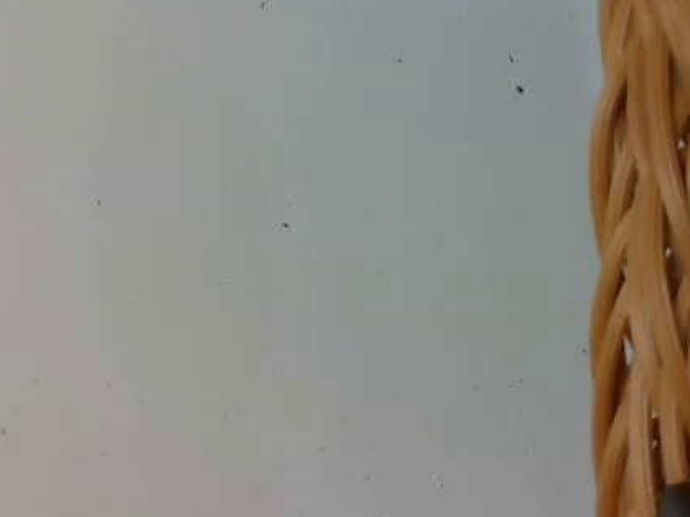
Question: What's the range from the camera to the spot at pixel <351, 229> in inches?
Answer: 11.7 inches

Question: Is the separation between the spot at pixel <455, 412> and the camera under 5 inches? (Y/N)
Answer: N

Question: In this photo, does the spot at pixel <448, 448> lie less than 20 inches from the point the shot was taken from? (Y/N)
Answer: Y

